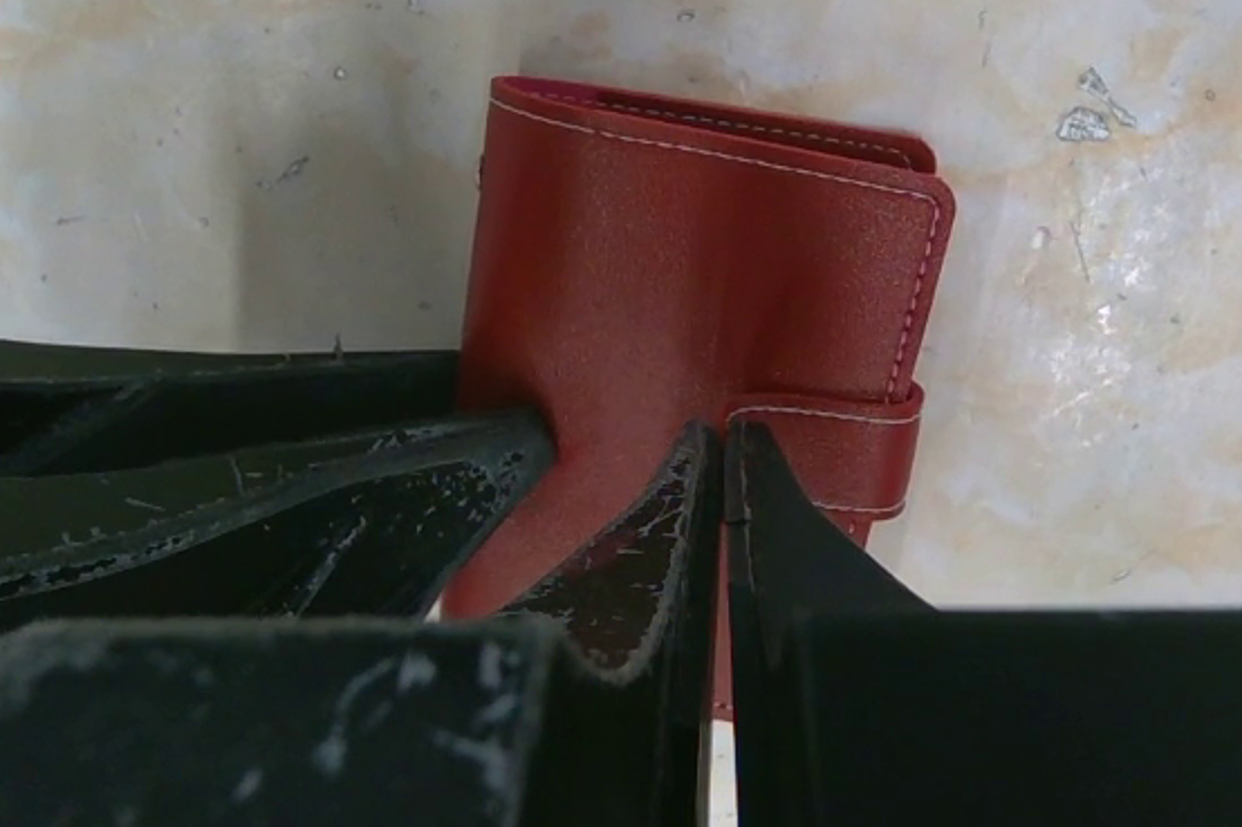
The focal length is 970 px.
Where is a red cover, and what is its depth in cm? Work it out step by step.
Position in the image: (711, 240)
Edge pixels: (462, 344), (921, 395)
Apparent size = √((921 − 462)² + (395 − 344)²) = 462 px
Physical size ≈ 7.8 cm
Distance = focal length × physical size ÷ apparent size = 970 × 7.8 ÷ 462 = 16.4 cm
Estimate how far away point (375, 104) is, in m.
0.170
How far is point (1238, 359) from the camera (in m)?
0.167
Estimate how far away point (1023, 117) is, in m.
0.160
